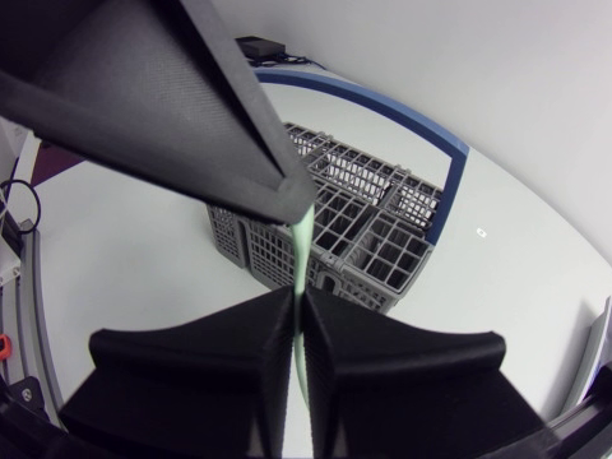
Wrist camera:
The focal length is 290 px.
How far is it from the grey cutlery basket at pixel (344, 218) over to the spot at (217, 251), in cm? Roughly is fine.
19
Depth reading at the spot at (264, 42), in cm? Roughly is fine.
92
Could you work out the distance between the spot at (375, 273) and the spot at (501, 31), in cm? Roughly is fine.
60
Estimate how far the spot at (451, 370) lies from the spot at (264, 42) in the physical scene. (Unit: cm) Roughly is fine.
115
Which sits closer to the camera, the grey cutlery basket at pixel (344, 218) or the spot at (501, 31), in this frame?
grey cutlery basket at pixel (344, 218)
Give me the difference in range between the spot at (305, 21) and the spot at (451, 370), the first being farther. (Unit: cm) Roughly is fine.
78
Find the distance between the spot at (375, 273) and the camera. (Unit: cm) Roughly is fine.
23
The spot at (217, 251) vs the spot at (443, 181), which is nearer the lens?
spot at (217, 251)
